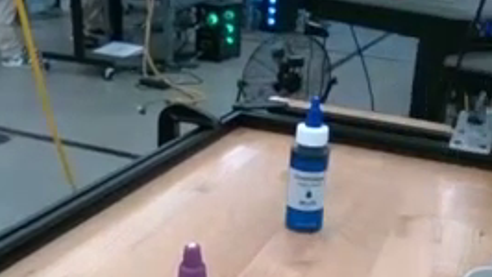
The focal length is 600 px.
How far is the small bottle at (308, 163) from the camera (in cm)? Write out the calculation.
True size ~ 11.4 cm
Edge pixels: (303, 232), (314, 97)
Apparent size = sqrt((314 - 303)**2 + (232 - 97)**2) = 135 px
Distance = focal length * true size / apparent size = 600 * 11.4 / 135 = 50.7 cm
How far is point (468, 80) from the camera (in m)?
1.013
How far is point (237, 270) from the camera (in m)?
0.452
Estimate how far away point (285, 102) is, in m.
0.843
